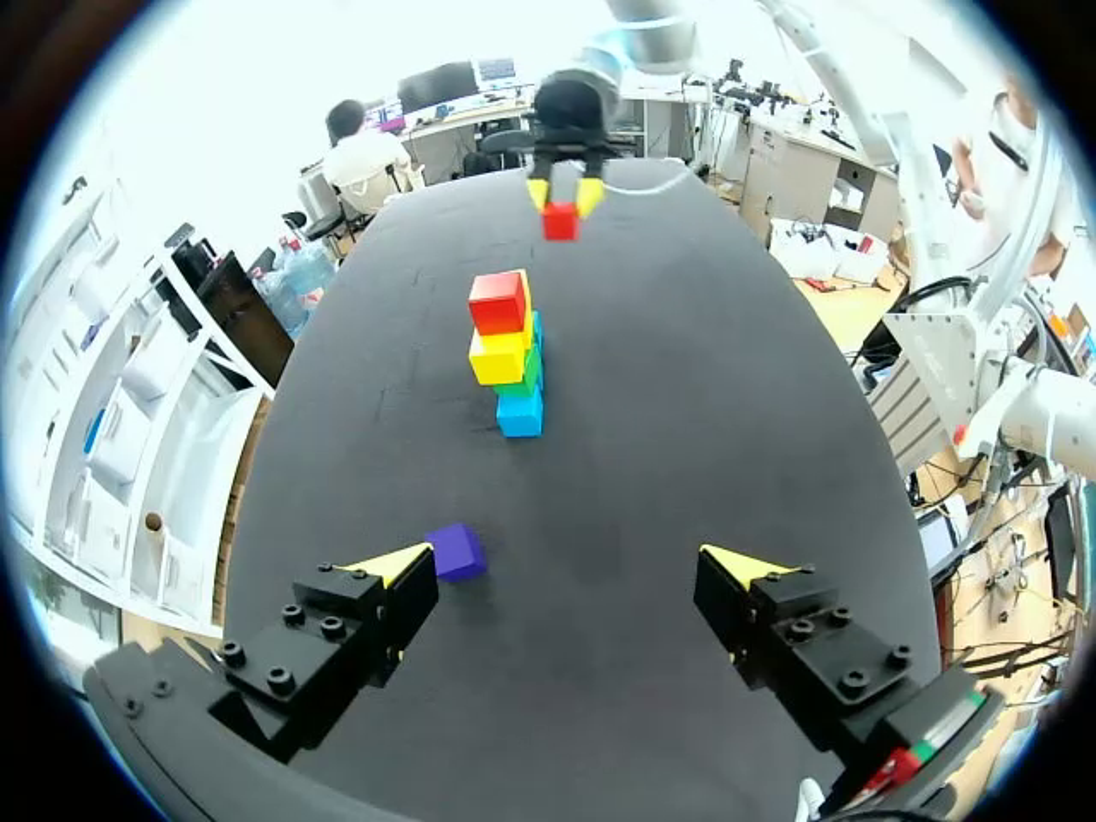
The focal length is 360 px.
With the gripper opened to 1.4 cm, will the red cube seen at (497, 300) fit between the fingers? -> no
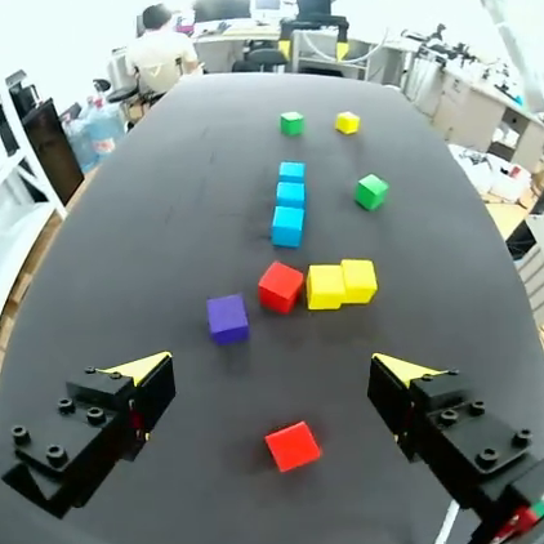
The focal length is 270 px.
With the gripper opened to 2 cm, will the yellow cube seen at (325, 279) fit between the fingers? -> no
